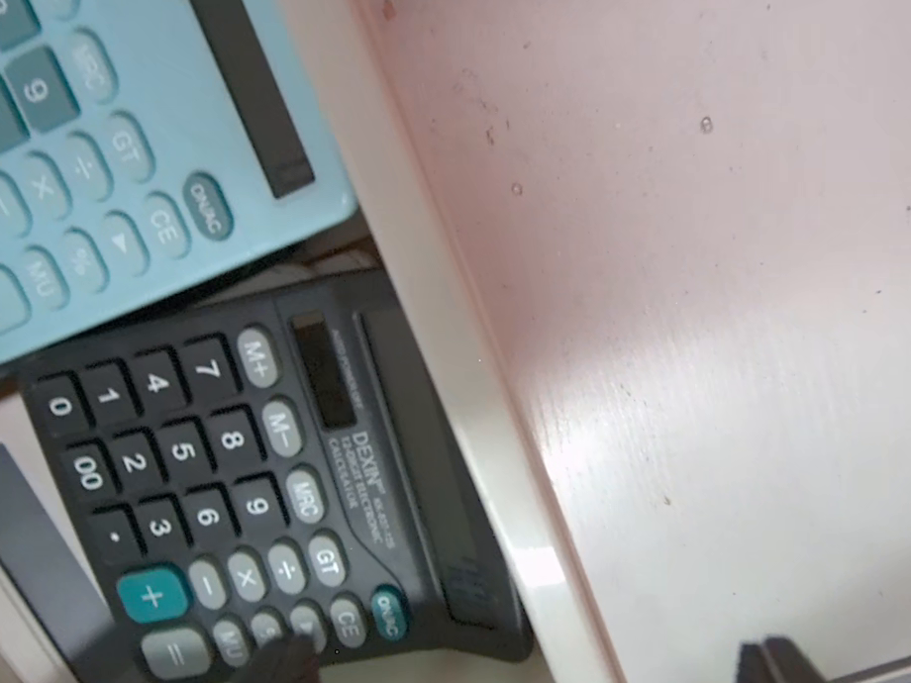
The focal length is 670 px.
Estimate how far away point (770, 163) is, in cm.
26.6
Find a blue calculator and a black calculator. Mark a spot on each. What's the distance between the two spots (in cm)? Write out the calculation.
Blue calculator: pixel (34, 26), depth ≈ 17.6 cm
Black calculator: pixel (265, 484), depth ≈ 20.3 cm
Difference across the image ≈ 13.0 cm
Depth difference = 20.3 - 17.6 = 2.7 cm
Straight-line distance = √(difference across the image² + depth difference²) = √(13.0² + 2.7²) = 13.3 cm
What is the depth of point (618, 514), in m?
0.295
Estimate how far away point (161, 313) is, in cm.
20.2
